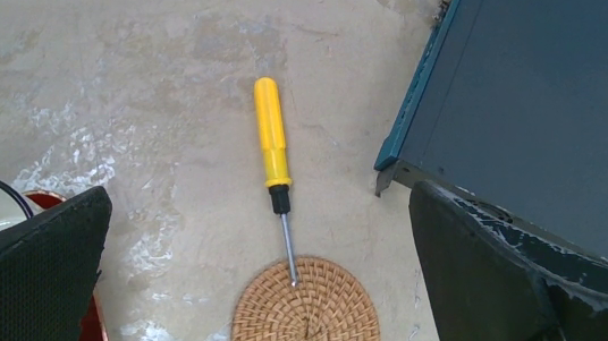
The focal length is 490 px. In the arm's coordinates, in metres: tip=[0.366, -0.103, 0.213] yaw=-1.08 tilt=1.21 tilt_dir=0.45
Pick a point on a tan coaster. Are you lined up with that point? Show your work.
Tan coaster: at (306, 325)
Where the gripper would land if lowered straight down: (243, 251)
Gap right in the picture ≈ 0.043 m
Gap up in the picture ≈ -0.045 m
Picture right, in the arm's axes = (cos(yaw), sin(yaw)) = (cos(-1.08), sin(-1.08)) = (0.471, -0.882)
Picture up, in the arm's axes = (-sin(yaw), cos(yaw)) = (0.882, 0.471)
Move = gap right × picture right + gap up × picture up = 0.043 × (0.471, -0.882) + (-0.045) × (0.882, 0.471) = (-0.019, -0.059) m
New position = tip + move = (0.366, -0.103) + (-0.019, -0.059) = (0.347, -0.162) m
Length of the move = √((-0.019)² + (-0.059)²) = 0.062 m
Lined up (within 0.02 m)? 0.062 ≥ 0.02, so no
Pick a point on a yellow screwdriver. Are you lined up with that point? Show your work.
Yellow screwdriver: at (266, 88)
Where the gripper would land if lowered straight down: (243, 251)
Gap right in the picture ≈ 0.012 m
Gap up in the picture ≈ 0.113 m
Picture right, in the arm's axes = (cos(yaw), sin(yaw)) = (cos(-1.08), sin(-1.08)) = (0.471, -0.882)
Picture up, in the arm's axes = (-sin(yaw), cos(yaw)) = (0.882, 0.471)
Move = gap right × picture right + gap up × picture up = 0.012 × (0.471, -0.882) + 0.113 × (0.882, 0.471) = (0.105, 0.043) m
New position = tip + move = (0.366, -0.103) + (0.105, 0.043) = (0.471, -0.060) m
Length of the move = √(0.105² + 0.043²) = 0.113 m
Lined up (within 0.02 m)? 0.113 ≥ 0.02, so no
